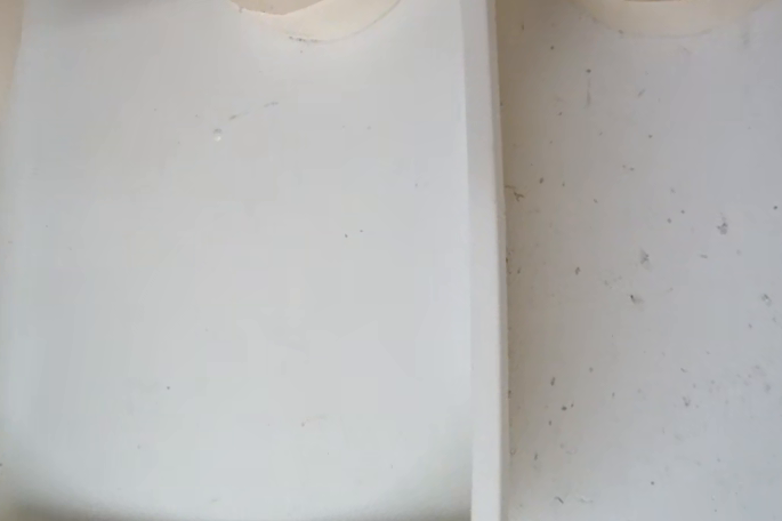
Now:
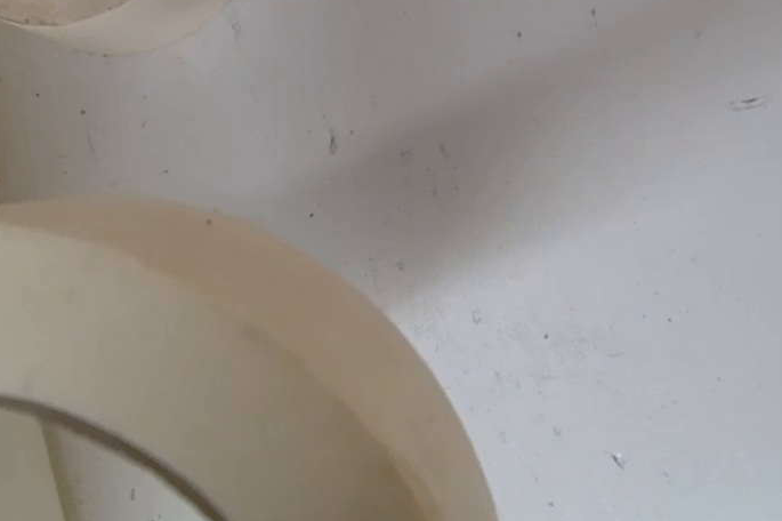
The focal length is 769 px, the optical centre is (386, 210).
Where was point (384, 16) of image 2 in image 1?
out of view
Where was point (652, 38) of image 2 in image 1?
out of view
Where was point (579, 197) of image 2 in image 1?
out of view
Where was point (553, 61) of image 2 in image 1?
out of view
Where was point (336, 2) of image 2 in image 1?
out of view
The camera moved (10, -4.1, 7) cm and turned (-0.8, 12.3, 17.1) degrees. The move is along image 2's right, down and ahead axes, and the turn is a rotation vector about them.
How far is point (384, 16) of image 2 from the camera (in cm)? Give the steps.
In image 1: out of view, so can't triangulate
Depth ≈ 24.6 cm
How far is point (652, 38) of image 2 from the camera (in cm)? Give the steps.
In image 1: out of view, so can't triangulate
Depth ≈ 23.0 cm
